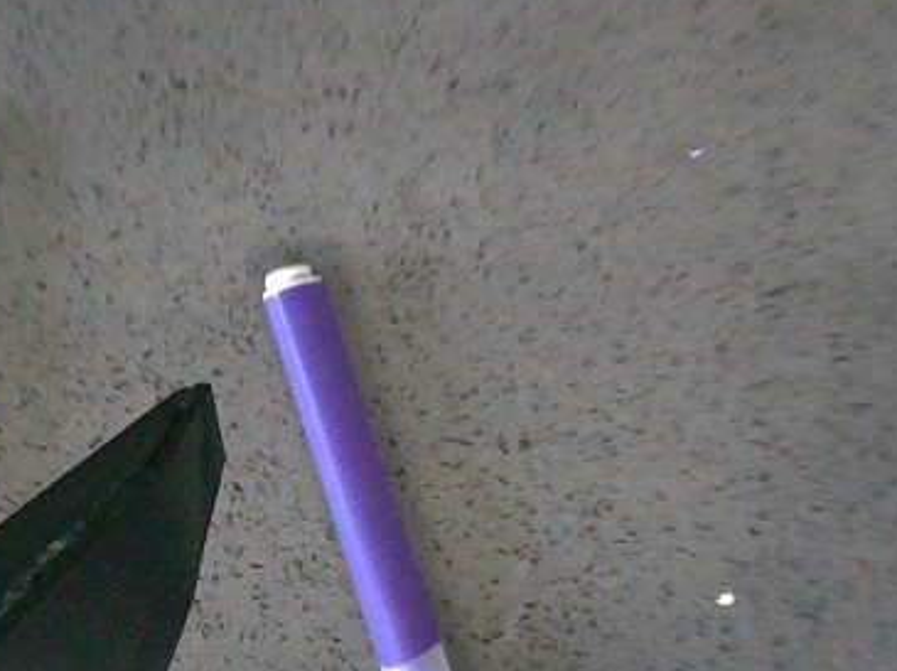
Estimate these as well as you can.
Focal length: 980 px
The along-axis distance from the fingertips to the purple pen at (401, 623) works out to 7.4 cm.
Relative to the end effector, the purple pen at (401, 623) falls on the left.
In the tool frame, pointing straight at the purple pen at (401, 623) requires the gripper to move down.
